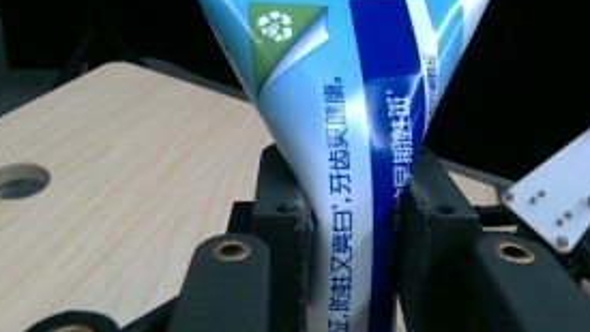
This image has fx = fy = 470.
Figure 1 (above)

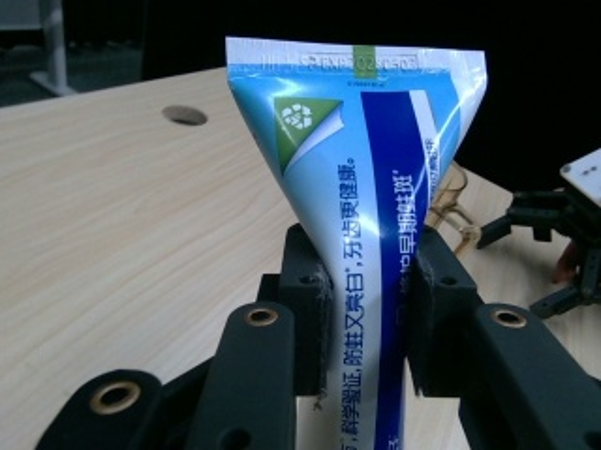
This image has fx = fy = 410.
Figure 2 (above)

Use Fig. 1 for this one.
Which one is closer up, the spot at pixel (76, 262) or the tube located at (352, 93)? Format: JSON {"estimate": "tube located at (352, 93)"}
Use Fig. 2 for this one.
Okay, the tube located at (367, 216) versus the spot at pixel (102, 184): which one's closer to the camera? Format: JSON {"estimate": "tube located at (367, 216)"}
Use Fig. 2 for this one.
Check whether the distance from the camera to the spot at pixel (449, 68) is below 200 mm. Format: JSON {"estimate": true}
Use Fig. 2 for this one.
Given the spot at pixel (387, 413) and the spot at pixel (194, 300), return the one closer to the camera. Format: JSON {"estimate": "spot at pixel (387, 413)"}
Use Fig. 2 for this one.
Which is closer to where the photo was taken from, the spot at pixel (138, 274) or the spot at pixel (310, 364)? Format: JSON {"estimate": "spot at pixel (310, 364)"}
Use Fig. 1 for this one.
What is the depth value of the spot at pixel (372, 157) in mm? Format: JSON {"estimate_mm": 84}
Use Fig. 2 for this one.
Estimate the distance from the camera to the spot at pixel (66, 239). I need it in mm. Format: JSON {"estimate_mm": 285}
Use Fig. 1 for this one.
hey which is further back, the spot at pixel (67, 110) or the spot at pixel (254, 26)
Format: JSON {"estimate": "spot at pixel (67, 110)"}
